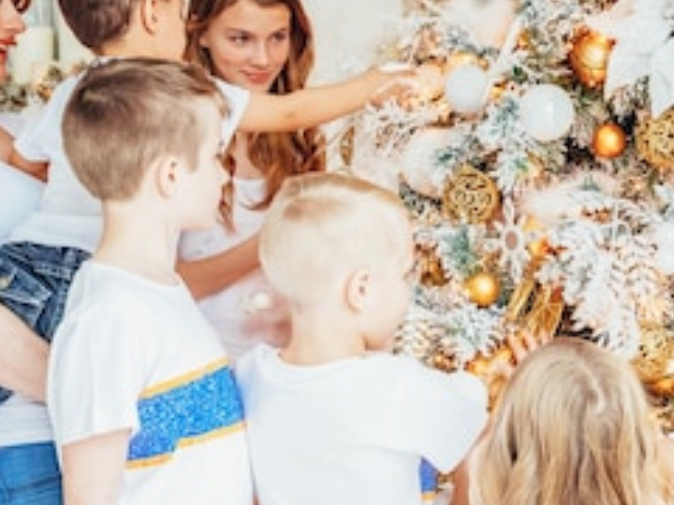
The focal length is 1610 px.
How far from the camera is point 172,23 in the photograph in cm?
229

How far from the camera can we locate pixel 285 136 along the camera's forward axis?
2.50 metres

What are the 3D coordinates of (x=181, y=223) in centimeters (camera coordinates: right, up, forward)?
(-18, 3, 191)

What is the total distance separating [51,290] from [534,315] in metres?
0.63

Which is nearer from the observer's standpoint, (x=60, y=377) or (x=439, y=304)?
(x=60, y=377)

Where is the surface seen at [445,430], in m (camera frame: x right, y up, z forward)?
(0.12, -0.20, 1.84)

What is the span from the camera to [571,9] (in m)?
2.12

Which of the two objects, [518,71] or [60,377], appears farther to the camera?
[518,71]

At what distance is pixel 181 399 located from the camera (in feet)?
6.06

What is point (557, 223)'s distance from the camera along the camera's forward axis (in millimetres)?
2095

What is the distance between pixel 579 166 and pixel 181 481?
2.33 ft

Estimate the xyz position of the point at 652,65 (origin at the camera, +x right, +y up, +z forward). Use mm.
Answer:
(398, 235, 2030)

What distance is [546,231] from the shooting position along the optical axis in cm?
211

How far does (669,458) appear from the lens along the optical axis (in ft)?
6.36

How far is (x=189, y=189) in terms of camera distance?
1.90 m

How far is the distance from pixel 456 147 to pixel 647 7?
1.06ft

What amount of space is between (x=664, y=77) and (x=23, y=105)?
2.38 metres

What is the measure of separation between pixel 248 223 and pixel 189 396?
61 centimetres

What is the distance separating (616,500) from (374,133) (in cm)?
82

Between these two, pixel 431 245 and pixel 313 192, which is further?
pixel 431 245

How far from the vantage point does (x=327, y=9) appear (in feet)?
12.3
